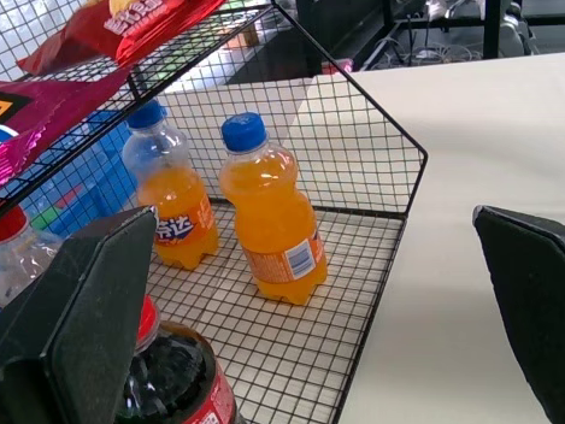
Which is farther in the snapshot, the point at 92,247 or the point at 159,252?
the point at 159,252

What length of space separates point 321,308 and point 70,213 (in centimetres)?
25.9

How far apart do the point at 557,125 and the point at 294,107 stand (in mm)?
305

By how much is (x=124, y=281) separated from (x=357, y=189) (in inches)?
15.66

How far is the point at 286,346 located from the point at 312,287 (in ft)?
0.168

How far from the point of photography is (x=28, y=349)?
5.8 cm

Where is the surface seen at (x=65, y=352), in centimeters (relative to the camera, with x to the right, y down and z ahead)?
(-2.8, 1.8, 6.2)

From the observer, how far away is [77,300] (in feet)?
0.217

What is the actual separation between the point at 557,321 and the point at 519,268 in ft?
0.045

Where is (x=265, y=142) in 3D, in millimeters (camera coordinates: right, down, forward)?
(-11, -46, 317)

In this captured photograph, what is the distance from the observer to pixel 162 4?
0.226m

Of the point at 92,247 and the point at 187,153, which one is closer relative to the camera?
the point at 92,247

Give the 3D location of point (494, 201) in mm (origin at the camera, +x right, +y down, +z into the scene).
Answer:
(186, -9, 418)

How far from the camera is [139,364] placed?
21.5 cm

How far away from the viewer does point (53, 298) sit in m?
0.066

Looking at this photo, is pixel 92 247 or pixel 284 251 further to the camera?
pixel 284 251

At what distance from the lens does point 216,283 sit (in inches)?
15.99

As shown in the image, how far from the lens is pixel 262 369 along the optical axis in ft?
1.085

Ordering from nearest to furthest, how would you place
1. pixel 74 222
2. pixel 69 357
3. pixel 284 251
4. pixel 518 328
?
pixel 69 357 → pixel 518 328 → pixel 284 251 → pixel 74 222

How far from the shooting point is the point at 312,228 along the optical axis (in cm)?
35.2

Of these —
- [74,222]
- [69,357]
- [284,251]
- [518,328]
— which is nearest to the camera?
[69,357]

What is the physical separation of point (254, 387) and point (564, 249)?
0.276 metres

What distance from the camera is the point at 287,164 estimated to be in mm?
329
